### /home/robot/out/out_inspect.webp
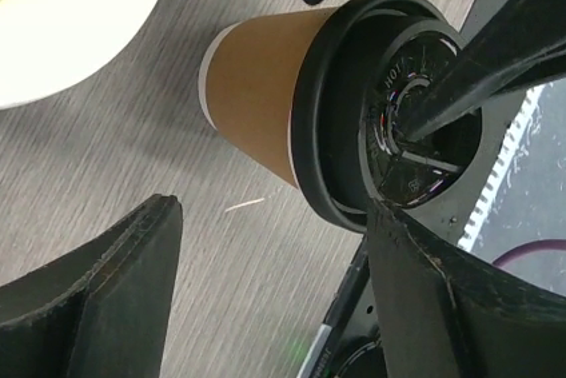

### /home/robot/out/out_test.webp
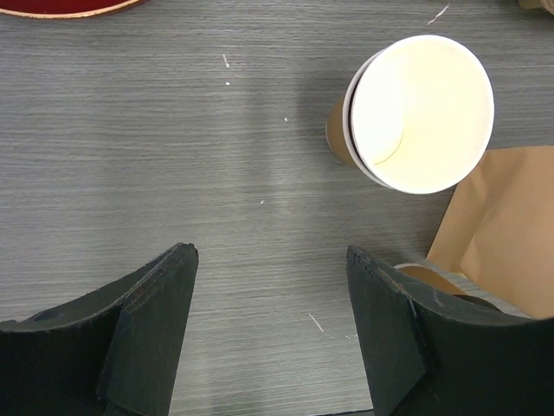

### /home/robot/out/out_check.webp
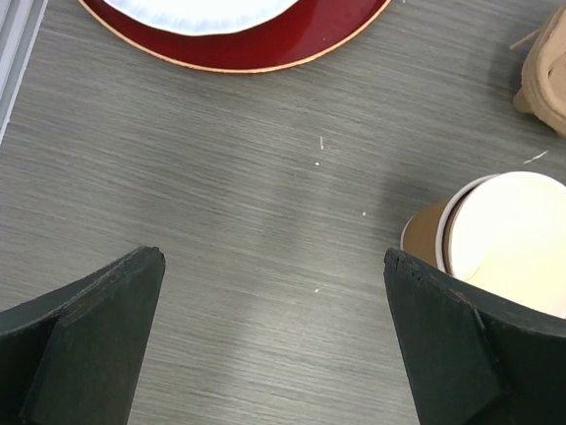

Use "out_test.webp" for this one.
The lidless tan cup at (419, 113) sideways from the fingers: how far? Probably 0.109 m right.
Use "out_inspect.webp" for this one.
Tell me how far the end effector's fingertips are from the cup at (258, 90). 0.057 m, roughly.
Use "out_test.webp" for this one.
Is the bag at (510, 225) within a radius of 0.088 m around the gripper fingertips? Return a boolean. false
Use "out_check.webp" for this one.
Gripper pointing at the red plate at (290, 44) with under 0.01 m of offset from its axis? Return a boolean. false
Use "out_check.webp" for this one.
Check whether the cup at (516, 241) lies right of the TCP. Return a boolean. true
